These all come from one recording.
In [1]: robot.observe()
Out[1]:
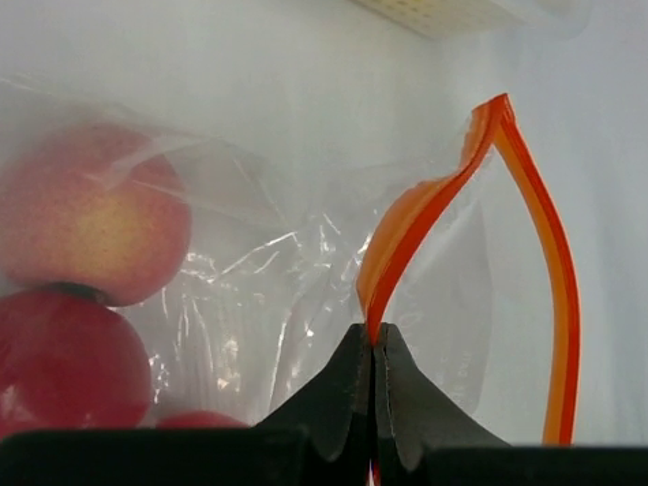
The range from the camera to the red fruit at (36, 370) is 19.4cm.
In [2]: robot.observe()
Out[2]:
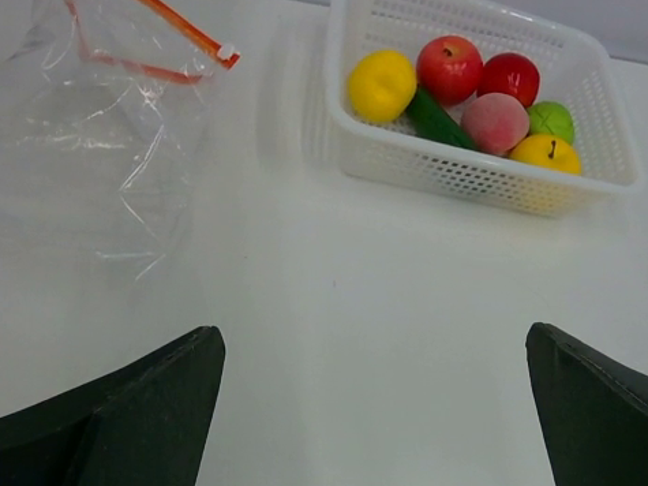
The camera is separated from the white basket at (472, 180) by 54.6cm.
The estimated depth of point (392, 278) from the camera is 52.2cm.
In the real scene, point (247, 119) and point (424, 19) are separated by 25.2cm, point to point.
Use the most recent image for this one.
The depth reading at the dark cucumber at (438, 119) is 59.0cm.
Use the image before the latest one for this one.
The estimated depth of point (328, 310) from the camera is 32.0cm.
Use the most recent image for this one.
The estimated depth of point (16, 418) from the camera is 8.5cm.
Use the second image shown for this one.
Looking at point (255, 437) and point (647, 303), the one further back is point (647, 303).
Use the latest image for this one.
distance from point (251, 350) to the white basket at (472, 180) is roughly 28.1cm
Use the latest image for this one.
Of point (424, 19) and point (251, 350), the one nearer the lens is point (251, 350).
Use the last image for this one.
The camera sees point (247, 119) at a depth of 59.3cm.
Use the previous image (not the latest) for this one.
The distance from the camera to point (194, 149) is 28.9cm.
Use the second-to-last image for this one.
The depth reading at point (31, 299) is 21.4cm.
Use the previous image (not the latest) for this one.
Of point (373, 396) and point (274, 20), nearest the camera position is point (373, 396).
